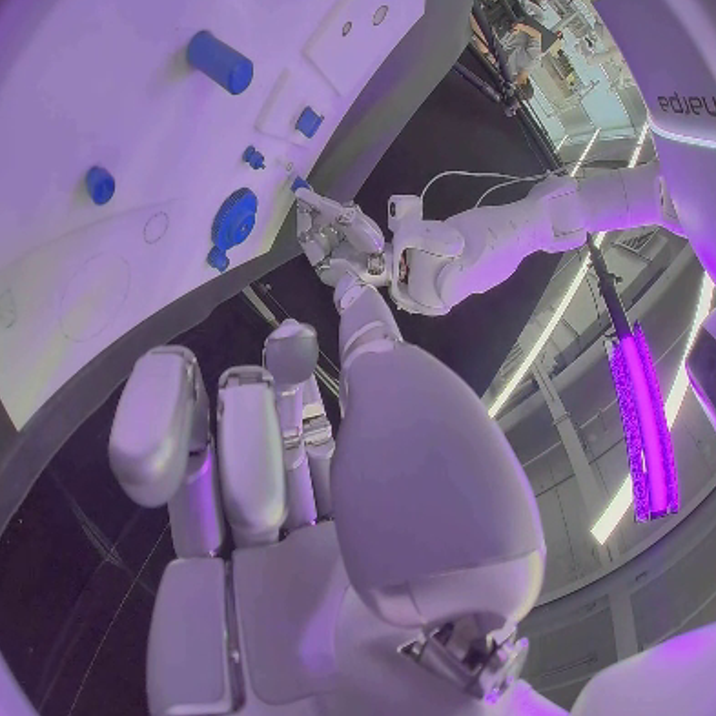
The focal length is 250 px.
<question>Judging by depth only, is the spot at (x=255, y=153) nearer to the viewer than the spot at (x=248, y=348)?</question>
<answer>yep</answer>
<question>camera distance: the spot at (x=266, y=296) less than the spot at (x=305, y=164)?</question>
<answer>nope</answer>
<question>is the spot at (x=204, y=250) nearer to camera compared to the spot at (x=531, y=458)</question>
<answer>yep</answer>
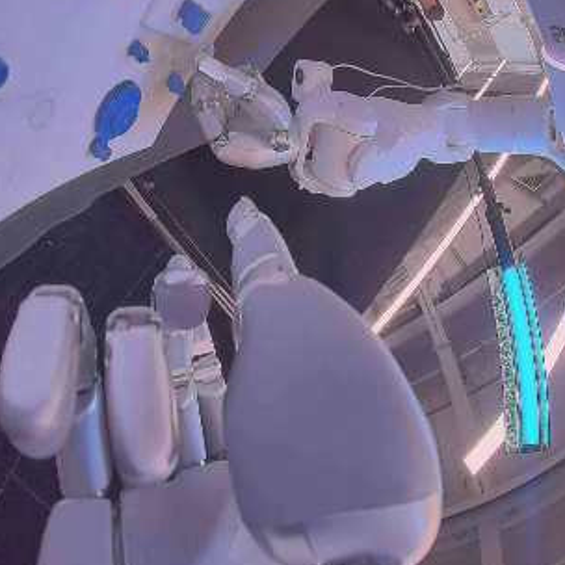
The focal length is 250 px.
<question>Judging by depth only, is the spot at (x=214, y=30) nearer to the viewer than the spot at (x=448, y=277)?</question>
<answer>yep</answer>
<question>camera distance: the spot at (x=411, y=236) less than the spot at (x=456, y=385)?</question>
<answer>yep</answer>
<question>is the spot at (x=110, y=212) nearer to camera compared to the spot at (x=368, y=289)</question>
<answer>yep</answer>
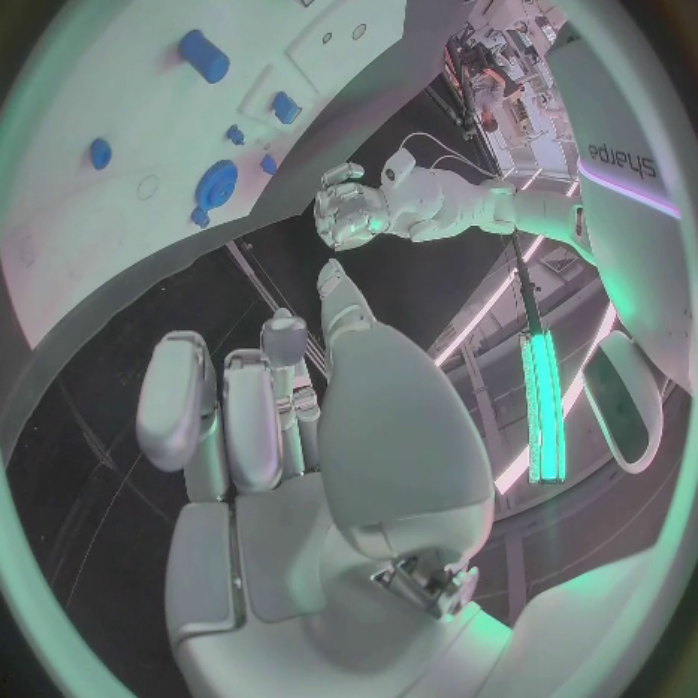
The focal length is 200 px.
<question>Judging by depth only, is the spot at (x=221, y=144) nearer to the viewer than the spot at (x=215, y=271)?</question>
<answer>yep</answer>
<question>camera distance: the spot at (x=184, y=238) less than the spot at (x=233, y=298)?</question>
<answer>yep</answer>
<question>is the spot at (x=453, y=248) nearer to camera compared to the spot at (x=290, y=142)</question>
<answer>nope</answer>
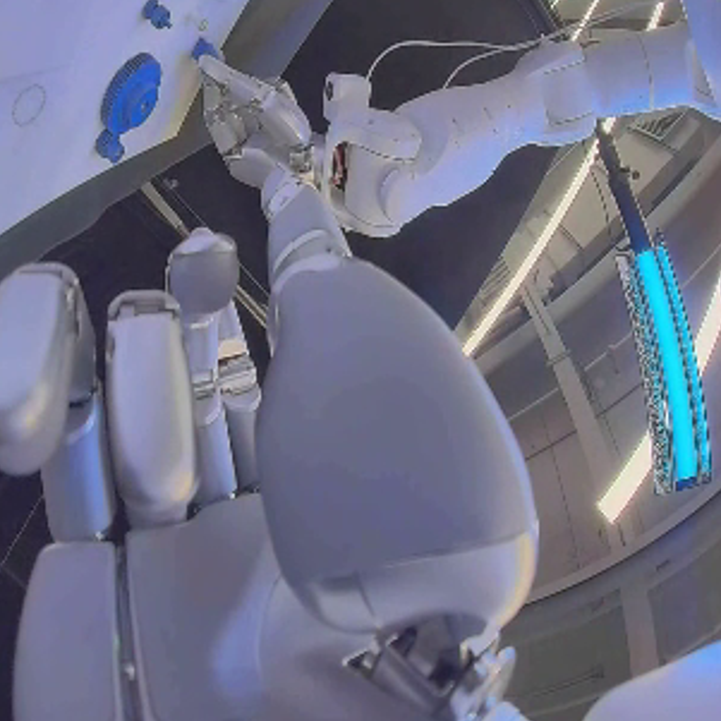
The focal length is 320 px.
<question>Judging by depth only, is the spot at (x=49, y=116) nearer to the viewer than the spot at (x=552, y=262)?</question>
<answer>yep</answer>
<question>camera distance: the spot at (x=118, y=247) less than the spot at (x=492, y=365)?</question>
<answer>yep</answer>
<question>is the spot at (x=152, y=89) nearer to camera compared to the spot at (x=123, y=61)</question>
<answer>nope</answer>
